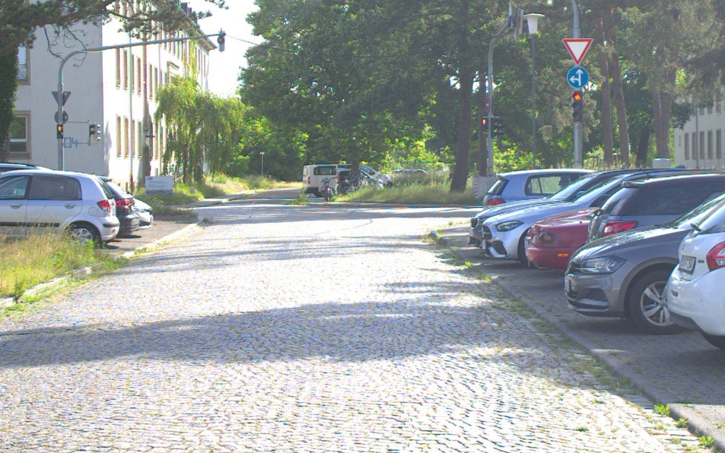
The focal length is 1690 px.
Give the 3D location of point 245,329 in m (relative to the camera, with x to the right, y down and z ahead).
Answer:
(-1.09, 0.95, 15.76)

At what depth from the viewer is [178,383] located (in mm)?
11950

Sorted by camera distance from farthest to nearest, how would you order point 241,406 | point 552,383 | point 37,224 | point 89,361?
point 37,224 > point 89,361 > point 552,383 > point 241,406

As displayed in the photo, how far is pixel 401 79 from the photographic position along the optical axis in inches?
2983

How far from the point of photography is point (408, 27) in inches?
2918

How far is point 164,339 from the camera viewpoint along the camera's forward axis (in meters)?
15.0

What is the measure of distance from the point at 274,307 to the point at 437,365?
17.9 ft

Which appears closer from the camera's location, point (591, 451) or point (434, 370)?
point (591, 451)

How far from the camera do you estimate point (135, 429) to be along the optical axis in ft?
32.5

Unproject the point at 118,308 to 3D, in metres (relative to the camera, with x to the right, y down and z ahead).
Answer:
(-2.70, 0.91, 18.74)

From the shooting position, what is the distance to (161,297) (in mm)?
19943

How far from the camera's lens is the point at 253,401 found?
11.1 meters

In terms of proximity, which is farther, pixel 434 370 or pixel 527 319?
pixel 527 319

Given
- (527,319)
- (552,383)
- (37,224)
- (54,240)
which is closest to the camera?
(552,383)

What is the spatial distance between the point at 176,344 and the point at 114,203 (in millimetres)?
16259

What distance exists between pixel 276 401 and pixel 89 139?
6958 cm

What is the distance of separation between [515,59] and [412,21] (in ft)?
15.8

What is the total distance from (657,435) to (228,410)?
2.62m

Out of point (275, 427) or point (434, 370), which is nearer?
point (275, 427)

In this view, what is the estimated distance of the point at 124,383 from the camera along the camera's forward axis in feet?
39.1

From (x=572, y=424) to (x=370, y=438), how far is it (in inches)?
59.8

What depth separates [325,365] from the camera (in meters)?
13.1

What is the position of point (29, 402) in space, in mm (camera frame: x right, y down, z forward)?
(-2172, 1144, 11065)
